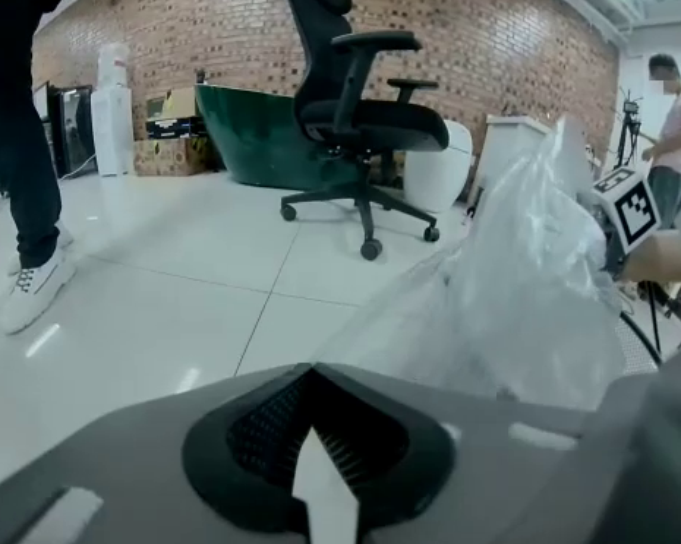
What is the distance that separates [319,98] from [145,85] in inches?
87.89

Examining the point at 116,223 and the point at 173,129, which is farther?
the point at 173,129

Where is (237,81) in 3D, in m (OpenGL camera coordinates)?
(-0.819, 1.607, -1.355)

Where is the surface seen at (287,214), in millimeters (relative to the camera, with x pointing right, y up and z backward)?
(-211, 234, -854)

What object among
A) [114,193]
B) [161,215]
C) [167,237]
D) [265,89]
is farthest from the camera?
[265,89]

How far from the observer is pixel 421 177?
1259 mm

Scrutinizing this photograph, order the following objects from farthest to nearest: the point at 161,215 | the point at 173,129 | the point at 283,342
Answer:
the point at 173,129 → the point at 161,215 → the point at 283,342

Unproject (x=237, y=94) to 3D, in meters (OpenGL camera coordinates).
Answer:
(-0.541, 0.982, -0.922)

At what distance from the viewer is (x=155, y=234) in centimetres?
62.2

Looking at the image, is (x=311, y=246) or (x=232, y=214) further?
(x=232, y=214)

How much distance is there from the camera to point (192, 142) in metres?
1.344

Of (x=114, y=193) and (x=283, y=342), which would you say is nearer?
(x=283, y=342)

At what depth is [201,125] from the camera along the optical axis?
4.333 feet

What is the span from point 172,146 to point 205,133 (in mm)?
313

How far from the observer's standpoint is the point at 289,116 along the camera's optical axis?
1.019 metres

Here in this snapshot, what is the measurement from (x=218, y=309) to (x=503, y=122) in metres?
2.199

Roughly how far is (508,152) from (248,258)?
1913mm

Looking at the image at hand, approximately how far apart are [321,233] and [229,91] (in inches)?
39.65

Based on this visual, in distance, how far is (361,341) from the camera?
42.1 centimetres

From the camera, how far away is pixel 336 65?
589 millimetres

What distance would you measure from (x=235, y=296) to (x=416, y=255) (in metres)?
0.618

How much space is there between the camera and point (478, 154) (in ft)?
5.559

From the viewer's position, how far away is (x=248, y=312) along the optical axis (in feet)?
1.420
